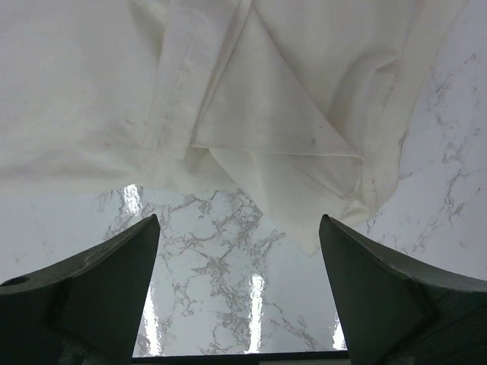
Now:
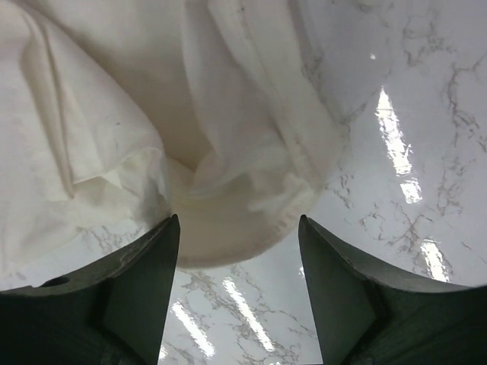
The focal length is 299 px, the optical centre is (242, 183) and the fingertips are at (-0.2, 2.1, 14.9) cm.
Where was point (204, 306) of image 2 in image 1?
[201, 292]
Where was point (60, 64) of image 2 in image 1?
[248, 45]
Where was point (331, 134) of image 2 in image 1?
[394, 185]
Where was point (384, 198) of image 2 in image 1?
[391, 232]
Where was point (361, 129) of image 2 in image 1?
[402, 186]
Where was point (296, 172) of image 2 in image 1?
[363, 201]
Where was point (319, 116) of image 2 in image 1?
[392, 170]
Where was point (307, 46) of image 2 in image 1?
[406, 127]
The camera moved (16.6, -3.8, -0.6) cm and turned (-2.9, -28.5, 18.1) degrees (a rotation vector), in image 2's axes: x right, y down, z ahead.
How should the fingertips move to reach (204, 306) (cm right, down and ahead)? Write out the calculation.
In image 1: (201, 292)
Lens distortion: small
Corrected for the turn = (201, 292) rotated by (2.9, 28.5, -18.1) degrees = (389, 267)
Parallax in x = 389 − 204 = 185 px
Pixels from centre = 389 − 242 = 147 px
Depth = (focal length × move right − pixels from centre × move ahead) / parallax = (299 × 16.6 − 147 × (-0.6)) / 185 = (4963.4 − (-88.2)) / 185 = 5051.6 / 185 = 27.3 cm
Right of the camera ≈ -3.5 cm
Down from the camera ≈ 11.4 cm
From the fingertips = (right, down, depth) − fingertips = (-3.5, 11.4, 27.3) − (-0.2, 2.1, 14.9) = (-3.3, 9.3, 12.4) cm
Is that point where the fingertips would close? no
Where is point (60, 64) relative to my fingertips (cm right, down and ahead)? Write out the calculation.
In image 1: (248, 45)
Lens distortion: small
Corrected for the turn = (248, 45) rotated by (2.9, 28.5, -18.1) degrees = (355, -10)
Parallax in x = 355 − 60 = 295 px
Pixels from centre = 355 − 242 = 113 px
Depth = (focal length × move right − pixels from centre × move ahead) / parallax = (299 × 16.6 − 113 × (-0.6)) / 295 = (4963.4 − (-67.8)) / 295 = 5031.2 / 295 = 17.1 cm
Right of the camera ≈ -10.6 cm
Down from the camera ≈ -6.9 cm
From the fingertips = (right, down, depth) − fingertips = (-10.6, -6.9, 17.1) − (-0.2, 2.1, 14.9) = (-10.4, -9.0, 2.2) cm
Is that point where the fingertips would close? no
